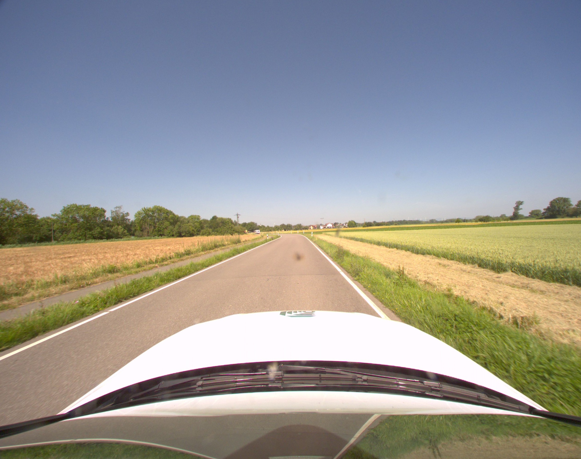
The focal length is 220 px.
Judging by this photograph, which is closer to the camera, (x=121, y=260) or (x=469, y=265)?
(x=469, y=265)

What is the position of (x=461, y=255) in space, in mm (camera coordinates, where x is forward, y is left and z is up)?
(11211, -8602, -1410)

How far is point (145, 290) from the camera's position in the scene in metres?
6.21

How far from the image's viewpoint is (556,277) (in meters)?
6.98

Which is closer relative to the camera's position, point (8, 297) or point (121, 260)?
point (8, 297)

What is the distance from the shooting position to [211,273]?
8316mm

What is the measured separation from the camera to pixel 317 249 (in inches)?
638

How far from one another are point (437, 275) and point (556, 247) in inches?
427

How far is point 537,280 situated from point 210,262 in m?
13.0

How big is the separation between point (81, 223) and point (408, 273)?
10635cm

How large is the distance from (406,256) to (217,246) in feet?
63.0

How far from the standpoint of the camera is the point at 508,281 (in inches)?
295

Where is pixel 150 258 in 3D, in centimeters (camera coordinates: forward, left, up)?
(1386, 918, -191)

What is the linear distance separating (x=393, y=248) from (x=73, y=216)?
10326cm

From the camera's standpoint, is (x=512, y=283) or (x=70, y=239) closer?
(x=512, y=283)

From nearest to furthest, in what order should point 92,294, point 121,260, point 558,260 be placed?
point 92,294
point 558,260
point 121,260

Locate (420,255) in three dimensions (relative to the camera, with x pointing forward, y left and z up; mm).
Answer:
(14072, -8176, -1755)

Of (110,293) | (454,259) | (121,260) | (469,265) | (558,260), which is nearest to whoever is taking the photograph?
(110,293)

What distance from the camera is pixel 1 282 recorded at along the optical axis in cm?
700

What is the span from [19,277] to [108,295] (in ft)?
24.6

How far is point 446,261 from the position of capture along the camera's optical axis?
11328 mm

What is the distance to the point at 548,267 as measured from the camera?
23.9 ft

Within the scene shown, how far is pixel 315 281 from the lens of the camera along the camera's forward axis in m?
6.28
